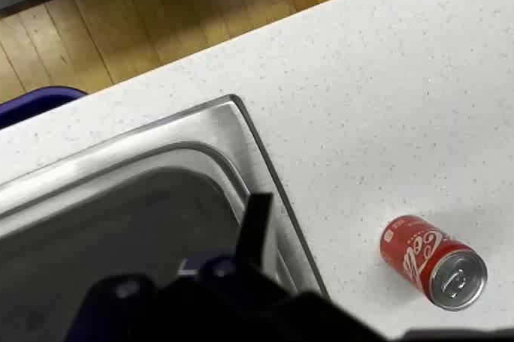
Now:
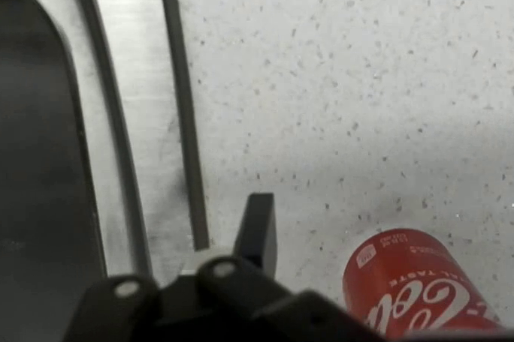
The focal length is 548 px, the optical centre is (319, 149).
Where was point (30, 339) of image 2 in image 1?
out of view
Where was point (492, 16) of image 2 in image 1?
[399, 104]
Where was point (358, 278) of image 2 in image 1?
[388, 249]
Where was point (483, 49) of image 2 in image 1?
[400, 119]
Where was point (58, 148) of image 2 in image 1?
[177, 242]
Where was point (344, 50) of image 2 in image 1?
[340, 143]
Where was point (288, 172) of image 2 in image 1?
[333, 207]
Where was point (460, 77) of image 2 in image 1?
[394, 135]
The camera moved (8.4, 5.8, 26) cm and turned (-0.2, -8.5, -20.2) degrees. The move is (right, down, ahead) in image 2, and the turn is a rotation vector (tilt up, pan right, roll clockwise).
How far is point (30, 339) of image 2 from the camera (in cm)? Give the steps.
In image 1: out of view, so can't triangulate
Estimated depth ≈ 41.0 cm
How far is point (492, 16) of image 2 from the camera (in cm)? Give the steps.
In image 1: (399, 104)
Lens distortion: small
Without the rotation = (399, 104) rotated by (0.2, 8.5, 20.2) degrees = (494, 147)
Disparity in y = 147 - 16 = 131 px
Pixels from centre = 147 - 149 = -2 px
Depth = (focal length * move down - pixels from centre * move ahead) / disparity = (548 * 5.8 - (-2) * 26) / 131 = (3178.4 - (-52)) / 131 = 3230.4 / 131 = 24.7 cm
